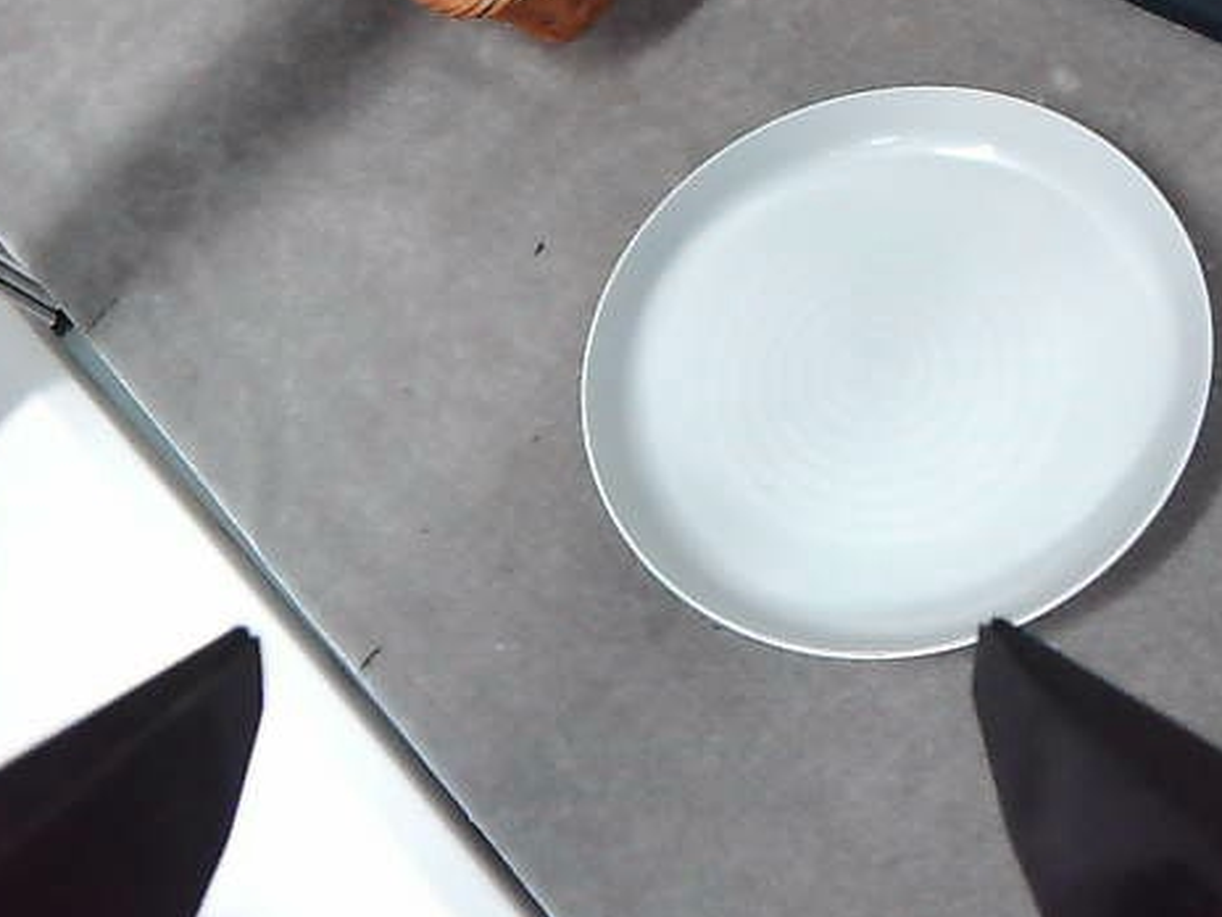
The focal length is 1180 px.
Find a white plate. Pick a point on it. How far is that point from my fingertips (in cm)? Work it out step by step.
Where the fingertips would meet: pixel (628, 661), depth: about 12.3 cm
White plate: pixel (899, 372), depth: about 36.4 cm
Forward = object depth - fingertip depth = 36.4 - 12.3 = 24.1 cm
Right of the fingertips: about 8.5 cm
Down from the fingertips: about -3.1 cm
Total distance = sqrt(forward^2 + right^2 + down^2) = sqrt(24.1^2 + 8.5^2 + (-3.1)^2) = 25.7 cm
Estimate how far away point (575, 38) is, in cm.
47.9
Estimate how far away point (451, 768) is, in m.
0.37
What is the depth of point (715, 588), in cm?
35.3
